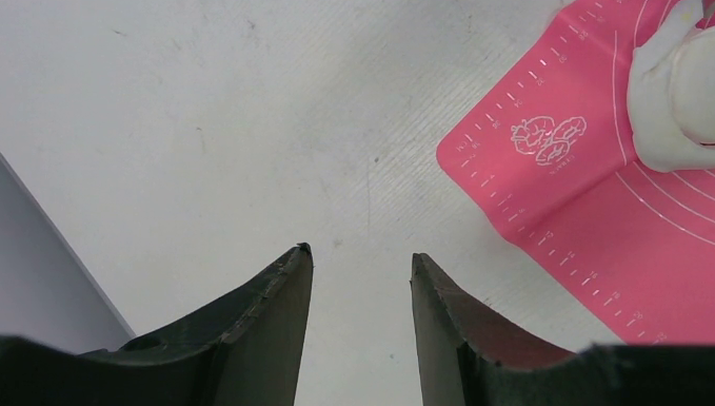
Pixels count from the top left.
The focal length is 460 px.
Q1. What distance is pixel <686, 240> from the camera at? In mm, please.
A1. 273 mm

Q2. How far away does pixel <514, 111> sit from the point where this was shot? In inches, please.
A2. 12 in

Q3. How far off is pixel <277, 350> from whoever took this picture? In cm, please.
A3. 10 cm

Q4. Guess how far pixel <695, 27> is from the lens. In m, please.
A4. 0.24 m

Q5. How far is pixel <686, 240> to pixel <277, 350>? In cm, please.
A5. 28 cm

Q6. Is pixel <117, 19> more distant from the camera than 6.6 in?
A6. yes

